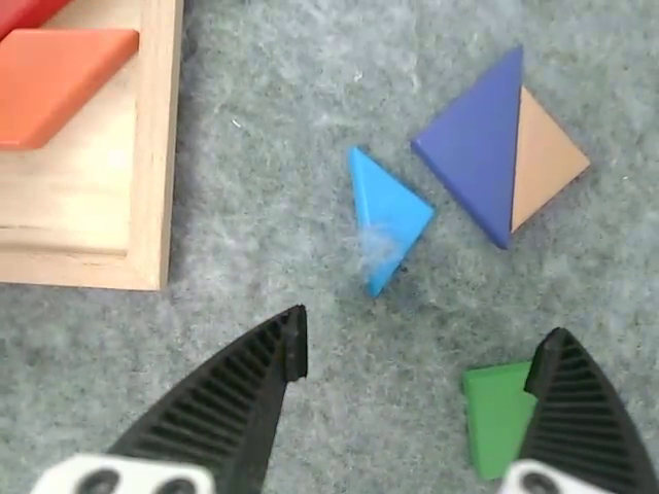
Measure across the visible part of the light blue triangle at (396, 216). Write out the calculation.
Actual size ≈ 2.5 cm
Edge pixels: (357, 222), (435, 212)
Apparent size = √((435 − 357)² + (222 − 212)²) = 79 px
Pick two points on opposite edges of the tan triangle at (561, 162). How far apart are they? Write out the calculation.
Actual size ≈ 2.5 cm
Edge pixels: (515, 159), (589, 164)
Apparent size = √((589 − 515)² + (164 − 159)²) = 74 px
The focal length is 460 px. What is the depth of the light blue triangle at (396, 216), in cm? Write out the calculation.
Depth = focal length × actual size / apparent size = 460 × 2.5 / 79 = 14.6 cm
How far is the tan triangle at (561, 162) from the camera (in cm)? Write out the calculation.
Depth = focal length × actual size / apparent size = 460 × 2.5 / 74 = 15.5 cm
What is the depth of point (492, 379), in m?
0.152
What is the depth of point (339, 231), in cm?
15.4
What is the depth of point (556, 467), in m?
0.078
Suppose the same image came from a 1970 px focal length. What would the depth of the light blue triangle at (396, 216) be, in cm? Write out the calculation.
Depth = focal length × actual size / apparent size = 1970 × 2.5 / 79 = 62.3 cm
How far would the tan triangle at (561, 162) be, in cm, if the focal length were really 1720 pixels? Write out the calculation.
Depth = focal length × actual size / apparent size = 1720 × 2.5 / 74 = 58.1 cm
